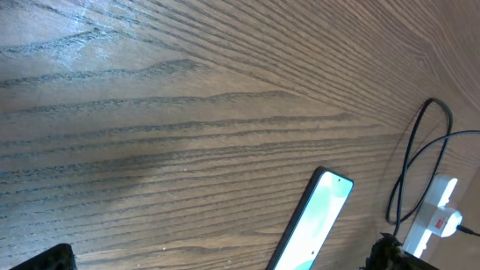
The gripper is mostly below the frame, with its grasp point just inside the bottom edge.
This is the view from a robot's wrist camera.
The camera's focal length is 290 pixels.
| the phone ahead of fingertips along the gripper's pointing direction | 171mm. |
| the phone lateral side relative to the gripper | Right. |
